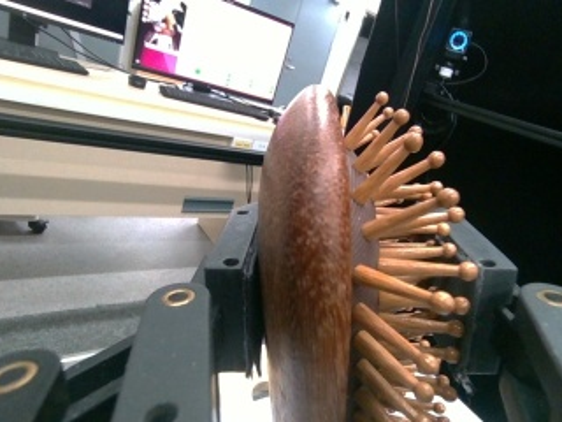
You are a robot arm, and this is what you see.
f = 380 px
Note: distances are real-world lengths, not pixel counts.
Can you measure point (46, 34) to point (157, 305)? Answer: The actual distance between point (46, 34) and point (157, 305) is close to 68.6 inches.
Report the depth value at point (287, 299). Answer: From where the picture was taken, point (287, 299) is about 2.7 inches away.
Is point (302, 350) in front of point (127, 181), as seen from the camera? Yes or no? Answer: yes
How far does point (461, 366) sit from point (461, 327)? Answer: In the real scene, point (461, 327) and point (461, 366) are separated by 0.3 inches, point to point.
